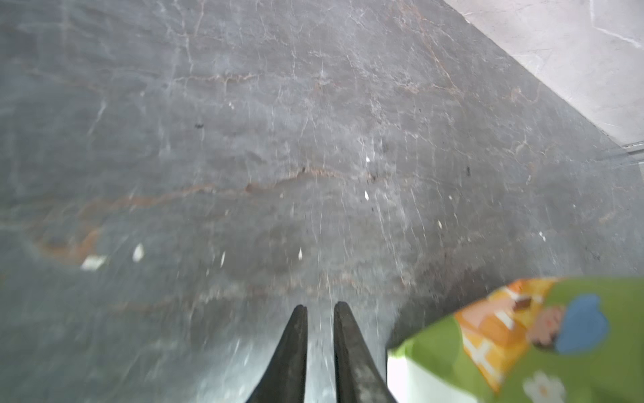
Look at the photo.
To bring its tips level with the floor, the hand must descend 1.2 in.
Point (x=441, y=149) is 0.0 in above the floor.
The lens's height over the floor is 4.8 in.
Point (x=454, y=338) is 1.0 in above the floor.
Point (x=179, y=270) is 0.0 in above the floor.
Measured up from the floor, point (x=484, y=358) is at 1.6 in.
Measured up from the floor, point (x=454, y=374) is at 1.3 in.
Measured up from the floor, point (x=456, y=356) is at 1.2 in.
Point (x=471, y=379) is 1.6 in above the floor.
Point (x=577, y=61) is 1.0 in above the floor.
